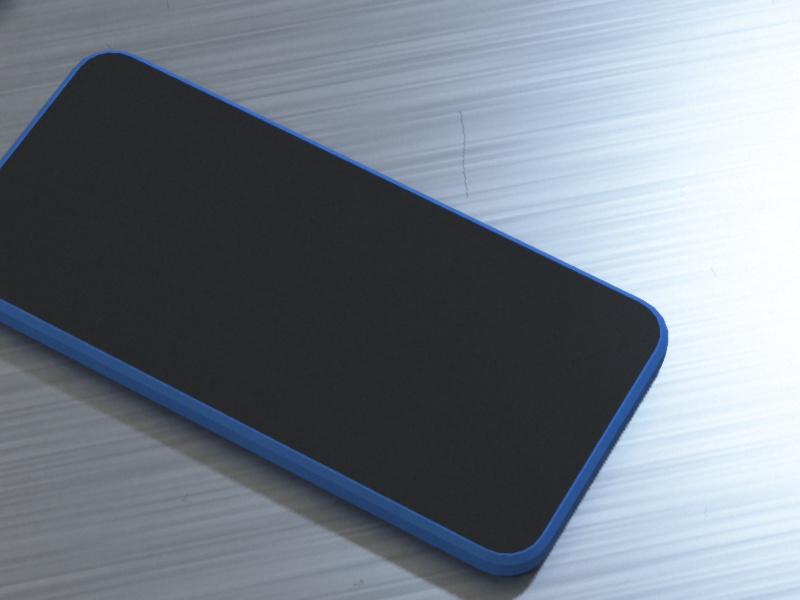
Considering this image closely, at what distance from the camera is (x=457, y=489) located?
0.597 metres

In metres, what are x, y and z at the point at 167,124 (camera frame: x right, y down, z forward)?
(-0.053, -0.040, 0.645)

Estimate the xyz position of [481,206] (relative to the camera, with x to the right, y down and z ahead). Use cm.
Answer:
(1.9, -2.1, 64.5)

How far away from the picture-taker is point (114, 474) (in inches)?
23.87

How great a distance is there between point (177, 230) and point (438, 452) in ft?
0.263

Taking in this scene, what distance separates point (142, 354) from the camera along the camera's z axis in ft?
2.010

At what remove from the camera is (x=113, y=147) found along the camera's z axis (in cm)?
64.1

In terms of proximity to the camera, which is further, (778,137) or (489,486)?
(778,137)

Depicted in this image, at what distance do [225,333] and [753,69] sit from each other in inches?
5.72

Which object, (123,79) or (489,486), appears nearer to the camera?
(489,486)

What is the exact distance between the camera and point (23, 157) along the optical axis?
63.9 centimetres

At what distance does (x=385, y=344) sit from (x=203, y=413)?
4.2 centimetres

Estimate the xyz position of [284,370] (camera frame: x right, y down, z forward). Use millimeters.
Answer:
(-25, 15, 611)

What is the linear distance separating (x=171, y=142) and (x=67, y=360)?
57mm

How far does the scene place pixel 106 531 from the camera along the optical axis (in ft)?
1.965

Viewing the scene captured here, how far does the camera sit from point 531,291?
24.54 inches

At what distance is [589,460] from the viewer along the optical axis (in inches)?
23.67

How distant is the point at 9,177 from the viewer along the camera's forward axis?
2.088 feet

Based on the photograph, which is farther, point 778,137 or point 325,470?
point 778,137

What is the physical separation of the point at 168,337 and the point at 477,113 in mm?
96

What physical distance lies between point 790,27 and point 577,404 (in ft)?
0.401
